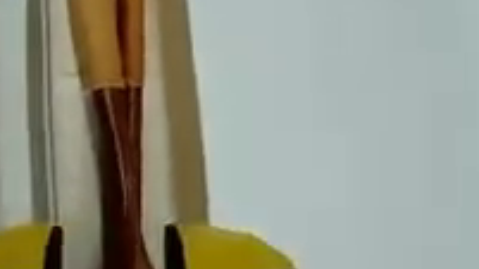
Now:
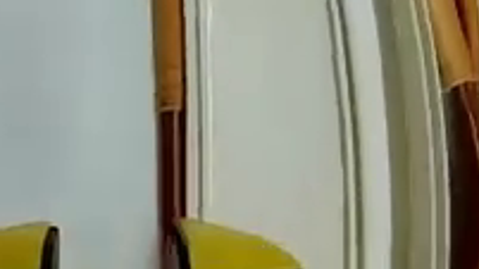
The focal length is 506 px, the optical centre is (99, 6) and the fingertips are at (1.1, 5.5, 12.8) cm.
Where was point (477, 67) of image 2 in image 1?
[133, 72]
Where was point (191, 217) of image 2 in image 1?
out of view
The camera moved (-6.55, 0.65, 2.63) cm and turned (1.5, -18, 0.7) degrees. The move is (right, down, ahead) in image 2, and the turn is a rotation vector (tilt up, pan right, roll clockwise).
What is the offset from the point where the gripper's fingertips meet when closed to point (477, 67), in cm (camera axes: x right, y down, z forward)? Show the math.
Same point in image 1: (133, 72)
Lens distortion: too large to triangulate
Estimated depth ≈ 14.0 cm
Right of the camera ≈ 13.3 cm
Down from the camera ≈ 2.2 cm
Offset = (right, down, depth) - fingertips = (13.3, 2.2, 14.0) - (1.1, 5.5, 12.8) = (12.2, -3.3, 1.2) cm
Between the fingers? no
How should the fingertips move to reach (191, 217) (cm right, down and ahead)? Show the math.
Same point in image 1: out of view, so can't triangulate
Estimated depth ≈ 13.4 cm
Right of the camera ≈ 2.6 cm
Down from the camera ≈ 6.1 cm
Offset = (right, down, depth) - fingertips = (2.6, 6.1, 13.4) - (1.1, 5.5, 12.8) = (1.5, 0.6, 0.6) cm
Between the fingers? maybe
